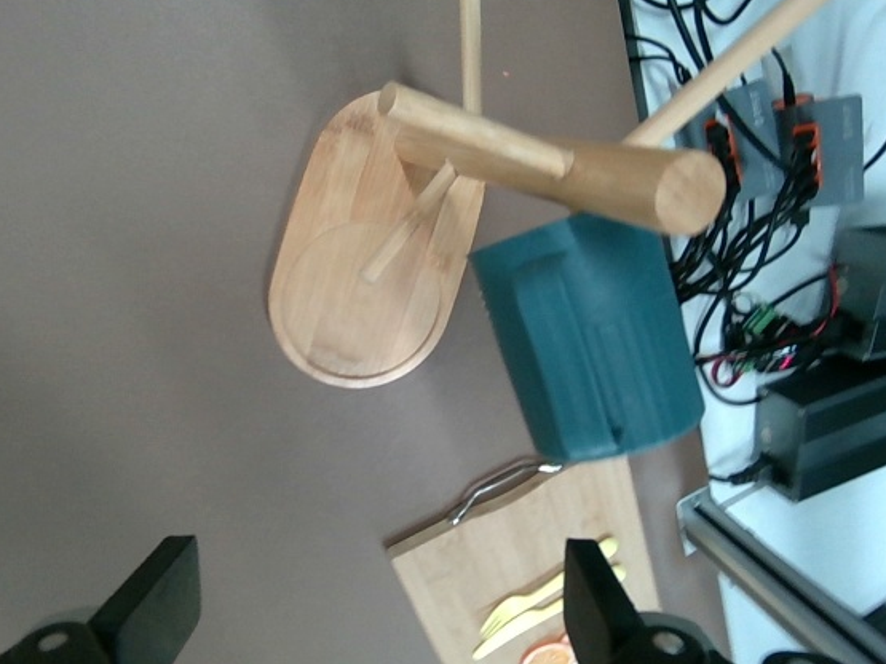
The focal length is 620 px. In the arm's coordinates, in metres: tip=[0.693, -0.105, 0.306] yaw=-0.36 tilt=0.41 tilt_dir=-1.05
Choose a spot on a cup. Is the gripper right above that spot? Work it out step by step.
Cup: pixel (593, 343)
Going straight down, the gripper lands at: (267, 290)
Error right in the picture: about 0.099 m
Error up in the picture: about 0.033 m (as if seen from straight overhead; perspective puts the point's pixel below the landing spot)
Picture right, in the arm's axes = (cos(yaw), sin(yaw)) = (cos(-0.36), sin(-0.36)) = (0.936, -0.352)
Picture up, in the arm's axes = (-sin(yaw), cos(yaw)) = (0.352, 0.936)
Move = error right * picture right + error up * picture up = 0.099 * (0.936, -0.352) + 0.033 * (0.352, 0.936) = (0.104, -0.004) m
Target = tip + move = (0.693, -0.105) + (0.104, -0.004) = (0.797, -0.109) m
Distance to move = sqrt(0.104^2 + (-0.004)^2) = 0.104 m
Lined up (within 0.02 m)? 0.104 >= 0.02, so no
